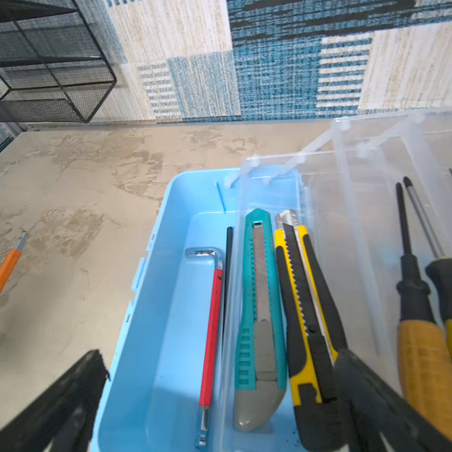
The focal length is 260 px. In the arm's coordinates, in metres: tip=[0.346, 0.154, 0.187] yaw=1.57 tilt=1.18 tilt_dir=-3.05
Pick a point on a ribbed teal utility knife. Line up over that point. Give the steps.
Ribbed teal utility knife: pixel (261, 380)
Going straight down, the gripper lands at: (245, 402)
Gap right in the picture: about 0.011 m
Gap up in the picture: about 0.010 m
Picture right, in the arm's axes = (cos(yaw), sin(yaw)) = (cos(1.57), sin(1.57)) = (0.001, 1.000)
Picture up, in the arm's axes = (-sin(yaw), cos(yaw)) = (-1.000, 0.001)
Move = gap right * picture right + gap up * picture up = 0.011 * (0.001, 1.000) + 0.010 * (-1.000, 0.001) = (-0.010, 0.011) m
New position = tip + move = (0.346, 0.154) + (-0.010, 0.011) = (0.336, 0.165) m
Distance to move = sqrt((-0.010)^2 + 0.011^2) = 0.015 m
Lined up before moving (within 0.02 m)? 0.015 < 0.02, so yes
